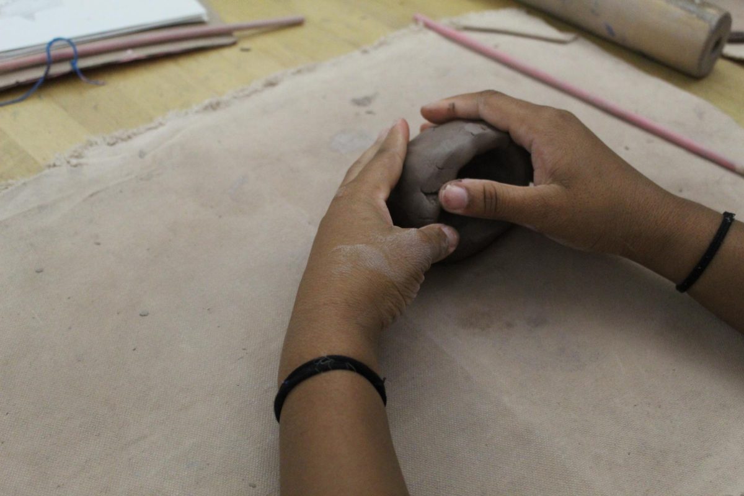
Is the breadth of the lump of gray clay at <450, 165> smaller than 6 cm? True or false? false
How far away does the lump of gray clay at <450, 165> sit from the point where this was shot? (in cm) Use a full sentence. Relative to the camera, the lump of gray clay at <450, 165> sits at a depth of 54.0 cm.
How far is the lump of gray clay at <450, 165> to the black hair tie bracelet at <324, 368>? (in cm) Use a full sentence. The real-world distance between the lump of gray clay at <450, 165> and the black hair tie bracelet at <324, 368> is approximately 16.6 cm.
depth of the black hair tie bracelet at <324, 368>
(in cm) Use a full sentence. In this image, the depth of the black hair tie bracelet at <324, 368> is roughly 44.6 cm.
